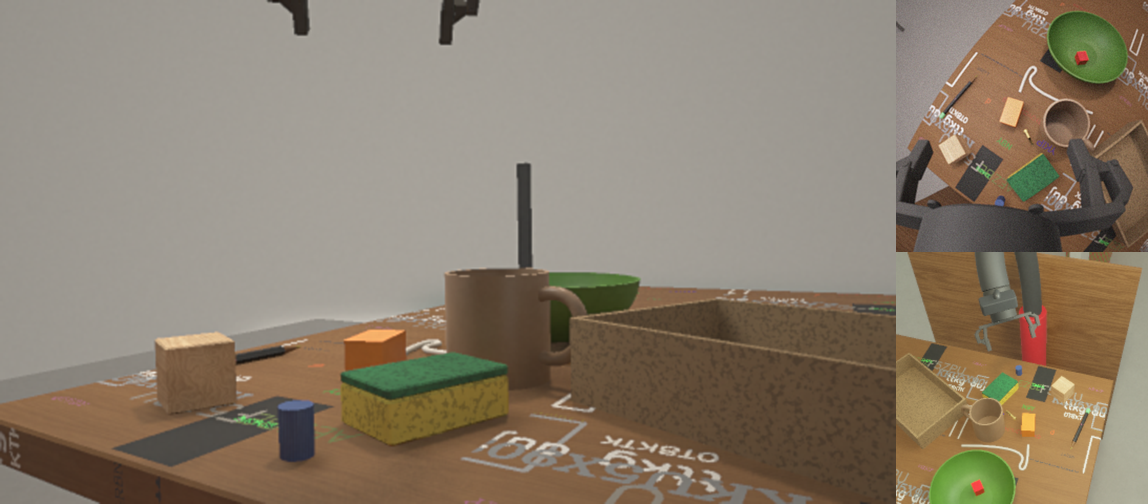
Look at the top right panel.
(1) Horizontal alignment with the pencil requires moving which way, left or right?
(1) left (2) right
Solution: 1
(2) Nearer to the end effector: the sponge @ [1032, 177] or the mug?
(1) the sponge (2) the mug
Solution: 1
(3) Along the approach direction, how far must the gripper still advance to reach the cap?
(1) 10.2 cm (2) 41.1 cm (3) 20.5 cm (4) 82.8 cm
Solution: 1
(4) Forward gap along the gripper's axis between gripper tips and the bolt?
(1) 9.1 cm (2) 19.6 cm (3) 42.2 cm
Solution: 2
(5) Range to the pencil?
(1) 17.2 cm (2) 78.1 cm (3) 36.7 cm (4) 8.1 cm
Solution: 3
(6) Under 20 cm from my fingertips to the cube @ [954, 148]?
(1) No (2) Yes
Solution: 1
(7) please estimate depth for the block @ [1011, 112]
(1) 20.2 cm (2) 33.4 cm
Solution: 2
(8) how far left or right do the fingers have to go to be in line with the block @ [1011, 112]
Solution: 0.8 cm right
